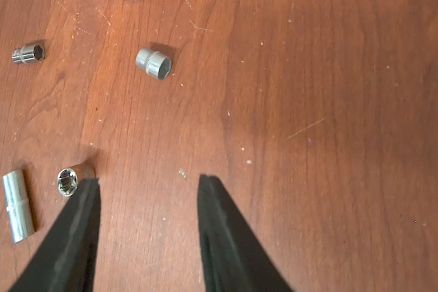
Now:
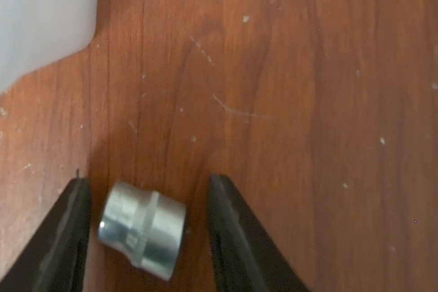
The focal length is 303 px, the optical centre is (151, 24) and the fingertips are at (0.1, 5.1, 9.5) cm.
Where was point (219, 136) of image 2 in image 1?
[190, 37]
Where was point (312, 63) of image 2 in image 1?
[234, 9]
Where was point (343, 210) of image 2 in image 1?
[240, 71]
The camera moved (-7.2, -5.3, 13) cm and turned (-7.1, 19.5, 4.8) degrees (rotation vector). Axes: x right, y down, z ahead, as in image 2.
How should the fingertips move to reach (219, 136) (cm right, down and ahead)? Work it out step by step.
Same point in image 1: (190, 37)
Lens distortion: small
Without the rotation = (190, 37) rotated by (7.1, -19.5, -4.8) degrees = (85, 0)
Disparity in y = 0 − 136 = -136 px
Pixels from centre = 0 − 24 = -24 px
Depth = (focal length × move down − pixels from centre × move ahead) / disparity = (303 × (-5.3) − (-24) × 13) / (-136) = (-1605.9 − (-312)) / (-136) = -1293.9 / (-136) = 9.5 cm
Right of the camera ≈ 2.1 cm
Down from the camera ≈ 3.3 cm
Offset = (right, down, depth) − fingertips = (2.1, 3.3, 9.5) − (0.1, 5.1, 9.5) = (2.0, -1.8, 0.0) cm
Between the fingers? maybe
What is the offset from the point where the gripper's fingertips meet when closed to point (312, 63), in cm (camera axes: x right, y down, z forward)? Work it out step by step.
Same point in image 1: (234, 9)
Lens distortion: small
Without the rotation = (234, 9) rotated by (7.1, -19.5, -4.8) degrees = (126, -31)
Disparity in x = 126 − 312 = -186 px
Pixels from centre = 126 − 151 = -25 px
Depth = (focal length × move right − pixels from centre × move ahead) / disparity = (303 × (-7.2) − (-25) × 13) / (-186) = (-2181.6 − (-325)) / (-186) = -1856.6 / (-186) = 10.0 cm
Right of the camera = (x − centre x) × depth / focal length = (312 − 151) × 10.0 / 303 = 5.3 cm
Down from the camera = (y − centre y) × depth / focal length = (63 − 24) × 10.0 / 303 = 1.3 cm
Offset = (right, down, depth) − fingertips = (5.3, 1.3, 10.0) − (0.1, 5.1, 9.5) = (5.2, -3.8, 0.5) cm
Between the fingers? no
